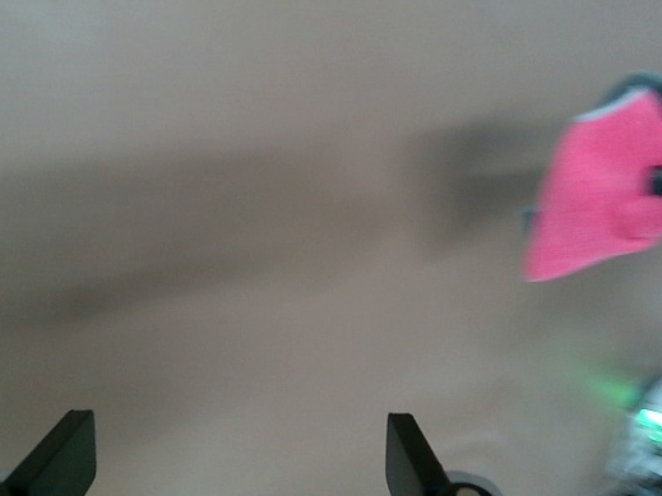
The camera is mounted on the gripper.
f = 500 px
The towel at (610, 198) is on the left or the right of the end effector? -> For the towel at (610, 198), it's right.
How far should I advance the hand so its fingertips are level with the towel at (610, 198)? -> Roughly 19.0 cm.
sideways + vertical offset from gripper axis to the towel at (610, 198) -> Move the gripper 24.8 cm right and 7.3 cm up.
